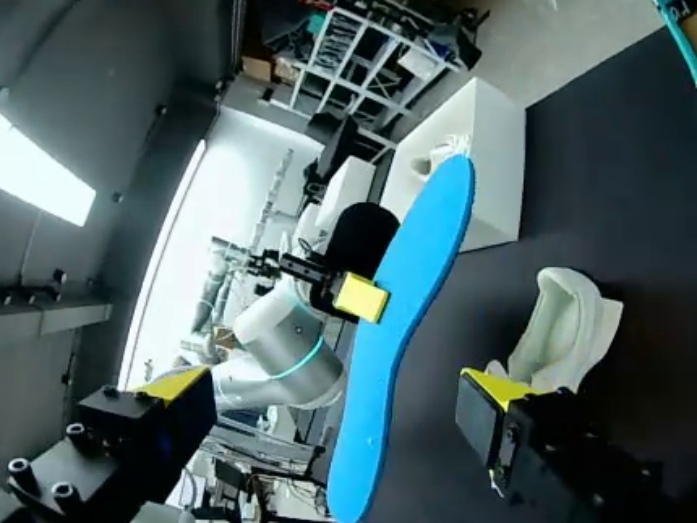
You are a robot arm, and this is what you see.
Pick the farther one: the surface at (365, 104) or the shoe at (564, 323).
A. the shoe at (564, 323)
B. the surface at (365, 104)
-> B
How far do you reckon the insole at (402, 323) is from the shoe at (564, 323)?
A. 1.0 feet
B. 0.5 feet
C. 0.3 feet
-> A
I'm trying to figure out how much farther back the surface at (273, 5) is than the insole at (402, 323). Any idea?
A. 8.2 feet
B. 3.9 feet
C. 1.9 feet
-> A
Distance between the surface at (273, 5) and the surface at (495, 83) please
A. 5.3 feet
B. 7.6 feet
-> B
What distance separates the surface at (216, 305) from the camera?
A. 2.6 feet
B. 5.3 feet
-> B
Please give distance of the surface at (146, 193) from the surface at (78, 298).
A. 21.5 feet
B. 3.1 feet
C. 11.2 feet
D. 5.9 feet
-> D
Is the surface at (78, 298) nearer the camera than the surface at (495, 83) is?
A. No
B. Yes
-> A
